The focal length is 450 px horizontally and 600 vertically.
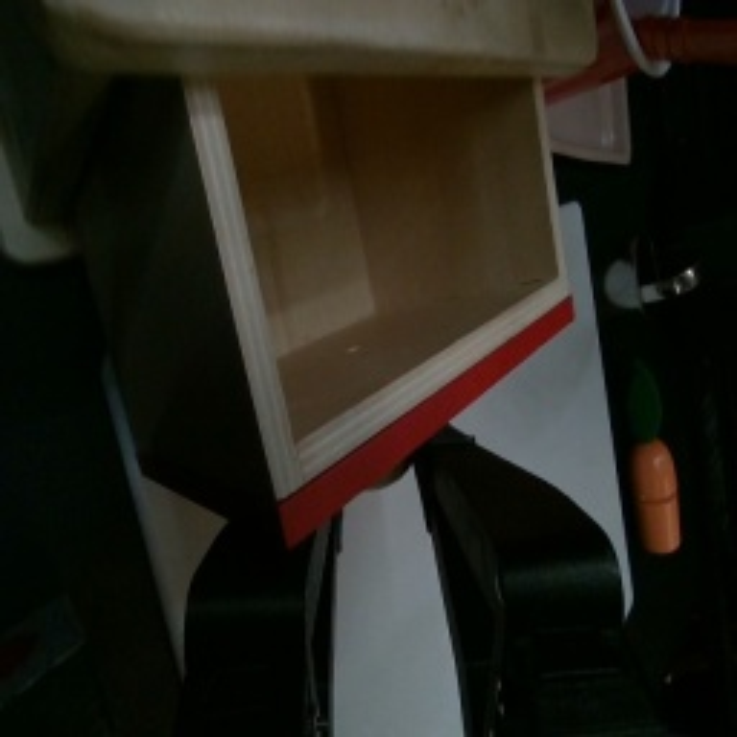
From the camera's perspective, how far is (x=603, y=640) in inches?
2.78

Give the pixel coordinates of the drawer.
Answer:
(390, 246)

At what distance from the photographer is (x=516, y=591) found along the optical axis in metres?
0.071

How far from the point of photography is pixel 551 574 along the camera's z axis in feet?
0.235

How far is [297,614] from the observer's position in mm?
70

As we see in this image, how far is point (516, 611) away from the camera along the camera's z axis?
0.071 m

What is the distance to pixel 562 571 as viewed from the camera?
0.072 meters
